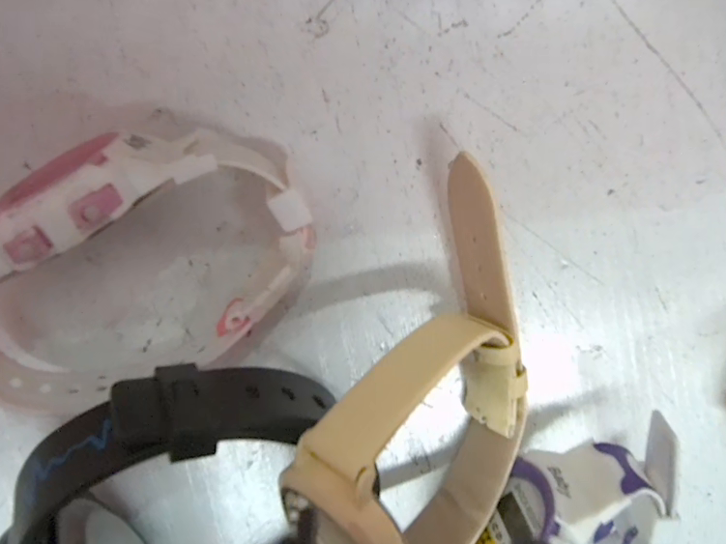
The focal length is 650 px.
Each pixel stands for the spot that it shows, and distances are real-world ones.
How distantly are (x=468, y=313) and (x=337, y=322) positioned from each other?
0.03 meters

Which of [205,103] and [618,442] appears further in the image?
[618,442]

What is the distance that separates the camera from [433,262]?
0.15 metres

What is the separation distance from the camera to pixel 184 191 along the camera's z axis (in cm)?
14.4

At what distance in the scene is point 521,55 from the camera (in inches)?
5.79

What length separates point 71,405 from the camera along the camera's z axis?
0.15 meters

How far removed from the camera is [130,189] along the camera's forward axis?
116 mm

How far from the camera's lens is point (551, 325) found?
16.1cm

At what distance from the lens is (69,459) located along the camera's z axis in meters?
0.12

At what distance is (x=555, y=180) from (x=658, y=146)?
28 mm

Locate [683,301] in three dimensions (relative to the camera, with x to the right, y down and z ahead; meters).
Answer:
(0.084, 0.007, 0.165)

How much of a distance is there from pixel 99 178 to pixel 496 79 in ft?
0.29

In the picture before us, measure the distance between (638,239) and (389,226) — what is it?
0.211 feet

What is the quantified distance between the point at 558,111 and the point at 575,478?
0.08m

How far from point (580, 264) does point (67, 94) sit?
123mm

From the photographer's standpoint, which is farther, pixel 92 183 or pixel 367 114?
pixel 367 114

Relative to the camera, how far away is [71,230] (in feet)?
0.37

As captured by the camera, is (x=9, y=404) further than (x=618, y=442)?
No

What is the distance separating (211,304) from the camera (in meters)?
0.15

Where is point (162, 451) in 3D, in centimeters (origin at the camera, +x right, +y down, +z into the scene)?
(-3.4, 2.9, 11.9)

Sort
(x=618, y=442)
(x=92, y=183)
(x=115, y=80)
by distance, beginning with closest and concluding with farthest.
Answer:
(x=92, y=183), (x=115, y=80), (x=618, y=442)

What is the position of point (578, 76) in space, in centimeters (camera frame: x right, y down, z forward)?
(5.2, -4.4, 15.0)

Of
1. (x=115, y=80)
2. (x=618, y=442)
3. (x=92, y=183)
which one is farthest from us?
(x=618, y=442)
